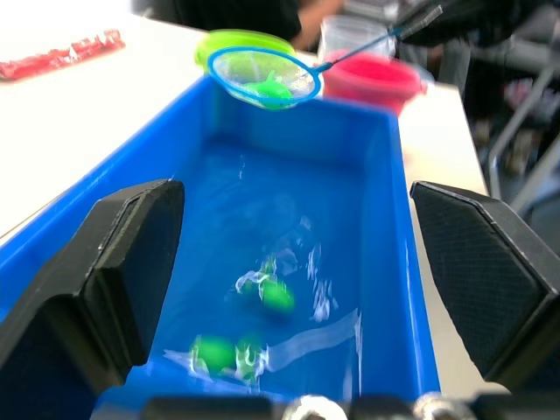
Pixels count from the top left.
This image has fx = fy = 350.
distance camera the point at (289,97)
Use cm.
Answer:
25.9
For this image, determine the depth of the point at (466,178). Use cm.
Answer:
42.2
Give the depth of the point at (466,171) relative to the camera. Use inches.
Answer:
17.2
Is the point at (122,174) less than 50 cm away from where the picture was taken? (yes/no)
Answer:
Yes
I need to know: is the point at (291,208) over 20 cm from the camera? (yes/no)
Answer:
Yes
